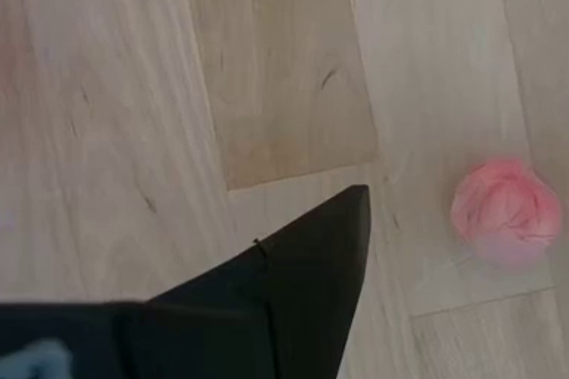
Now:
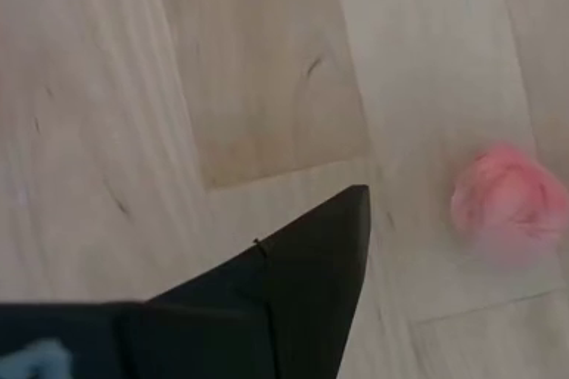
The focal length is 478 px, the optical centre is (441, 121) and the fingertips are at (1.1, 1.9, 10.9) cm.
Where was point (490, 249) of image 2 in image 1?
[486, 251]
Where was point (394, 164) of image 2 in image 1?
[400, 170]
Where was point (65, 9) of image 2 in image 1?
[101, 20]
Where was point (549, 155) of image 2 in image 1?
[543, 167]
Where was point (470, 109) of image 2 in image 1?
[472, 122]
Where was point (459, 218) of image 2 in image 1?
[458, 222]
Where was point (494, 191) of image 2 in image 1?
[492, 199]
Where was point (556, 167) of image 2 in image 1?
[549, 178]
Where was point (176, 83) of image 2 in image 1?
[201, 91]
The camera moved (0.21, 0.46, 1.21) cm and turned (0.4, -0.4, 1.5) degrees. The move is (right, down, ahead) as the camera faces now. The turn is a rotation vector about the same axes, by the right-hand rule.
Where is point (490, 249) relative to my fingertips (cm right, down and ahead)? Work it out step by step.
Match in image 1: (486, 251)
Lens distortion: small
With the camera's turn undone = (486, 251) rotated by (-0.4, 0.4, -1.5) degrees = (493, 253)
Parallax in y = 253 - 249 = 4 px, too small to triangulate
Depth by eye ≈ 12.7 cm
Right of the camera = (x - centre x) × depth / focal length = (490 - 441) × 12.7 / 478 = 1.3 cm
Down from the camera = (y - centre y) × depth / focal length = (249 - 121) × 12.7 / 478 = 3.4 cm
Offset = (right, down, depth) - fingertips = (1.3, 3.4, 12.7) - (1.1, 1.9, 10.9) = (0.2, 1.5, 1.8) cm
Is that point where the fingertips would close? no
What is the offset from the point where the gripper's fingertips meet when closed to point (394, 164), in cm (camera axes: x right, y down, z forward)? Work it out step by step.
Match in image 1: (400, 170)
Lens distortion: small
With the camera's turn undone = (400, 170) rotated by (-0.4, 0.4, -1.5) degrees = (405, 174)
Parallax in x = 405 - 394 = 11 px
Pixels from centre = 405 - 441 = -36 px
Depth = (focal length × move right - pixels from centre × move ahead) / parallax = (478 × 0.21 - (-36) × 1.21) / 11 = (100.38 - (-43.56)) / 11 = 143.94 / 11 = 13.1 cm
Right of the camera = (x - centre x) × depth / focal length = (394 - 441) × 13.1 / 478 = -1.3 cm
Down from the camera = (y - centre y) × depth / focal length = (164 - 121) × 13.1 / 478 = 1.2 cm
Offset = (right, down, depth) - fingertips = (-1.3, 1.2, 13.1) - (1.1, 1.9, 10.9) = (-2.4, -0.7, 2.2) cm
Is that point where the fingertips would close? no
